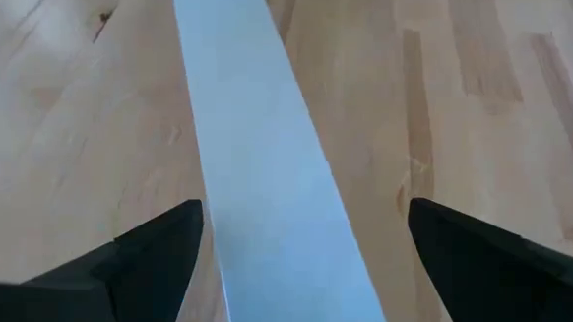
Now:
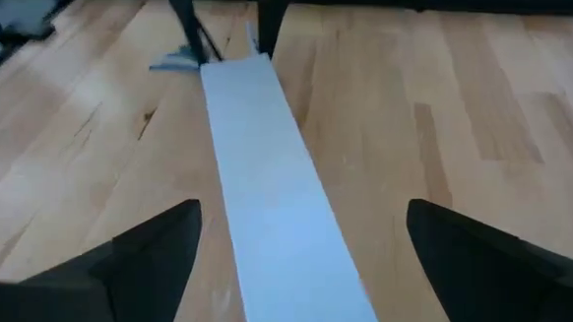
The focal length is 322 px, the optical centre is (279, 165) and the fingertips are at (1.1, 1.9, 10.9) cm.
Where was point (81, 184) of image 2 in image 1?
[21, 88]
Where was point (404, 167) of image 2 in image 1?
[387, 100]
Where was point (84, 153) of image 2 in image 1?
[24, 53]
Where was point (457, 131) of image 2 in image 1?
[443, 64]
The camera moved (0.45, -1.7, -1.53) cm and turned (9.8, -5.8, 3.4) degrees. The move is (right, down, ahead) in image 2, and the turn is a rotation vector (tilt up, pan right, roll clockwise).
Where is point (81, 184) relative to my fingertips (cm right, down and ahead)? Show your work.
In image 1: (21, 88)
Lens distortion: small
Corrected for the turn = (21, 88) rotated by (-9.8, 5.8, -3.4) degrees = (73, 161)
Parallax in y = 161 - 184 = -23 px
Pixels from centre = 161 - 165 = -4 px
Depth = (focal length * move down - pixels from centre * move ahead) / parallax = (322 * (-1.7) - (-4) * (-1.53)) / (-23) = (-547.4 - 6.12) / (-23) = -553.52 / (-23) = 24.1 cm
Right of the camera = (x - centre x) * depth / focal length = (81 - 279) * 24.1 / 322 = -14.8 cm
Down from the camera = (y - centre y) * depth / focal length = (184 - 165) * 24.1 / 322 = 1.4 cm
From the fingertips = (right, down, depth) - fingertips = (-14.8, 1.4, 24.1) - (1.1, 1.9, 10.9) = (-15.9, -0.5, 13.2) cm
Would the fingertips close on that exact spot? no
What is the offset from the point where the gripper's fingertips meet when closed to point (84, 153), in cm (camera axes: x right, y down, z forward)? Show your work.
In image 1: (24, 53)
Lens distortion: small
Corrected for the turn = (24, 53) rotated by (-9.8, 5.8, -3.4) degrees = (77, 130)
Parallax in y = 130 - 153 = -23 px
Pixels from centre = 130 - 165 = -35 px
Depth = (focal length * move down - pixels from centre * move ahead) / parallax = (322 * (-1.7) - (-35) * (-1.53)) / (-23) = (-547.4 - 53.55) / (-23) = -600.95 / (-23) = 26.1 cm
Right of the camera ≈ -16.0 cm
Down from the camera ≈ -1.0 cm
From the fingertips = (right, down, depth) - fingertips = (-16.0, -1.0, 26.1) - (1.1, 1.9, 10.9) = (-17.1, -2.9, 15.2) cm
Would the fingertips close on that exact spot? no
